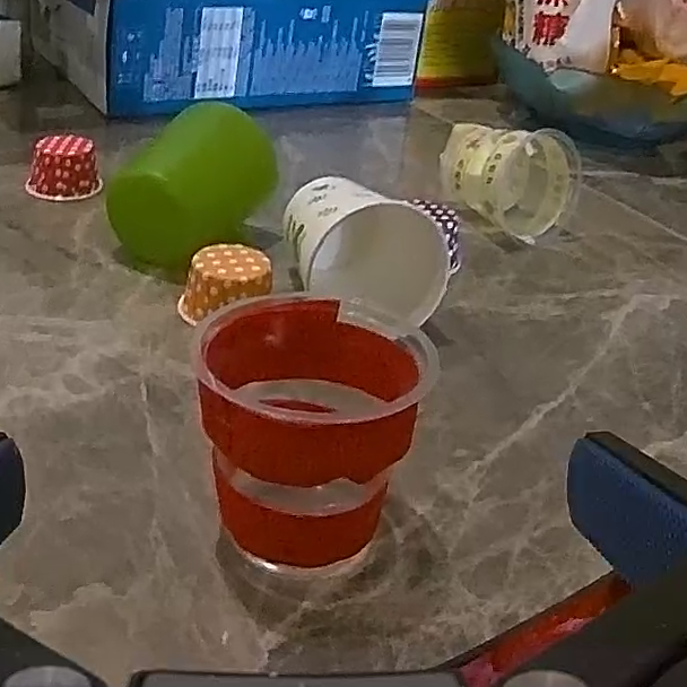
Input: A tray lid slides in from the camera's right side. Which is hidden first: the green cup at <196, 182> or the red cup at <309, 385>?
Output: the red cup
Input: Imagine wiping the image blank with a sideways stroke beginning at the right border. Does the green cup at <196, 182> vanish ahead of the centre point?
Output: no
Input: If the gripper traveled in a straight line from the camera to each object, which trip would be shorter, the red cup at <309, 385> or the green cup at <196, 182>?
Output: the red cup
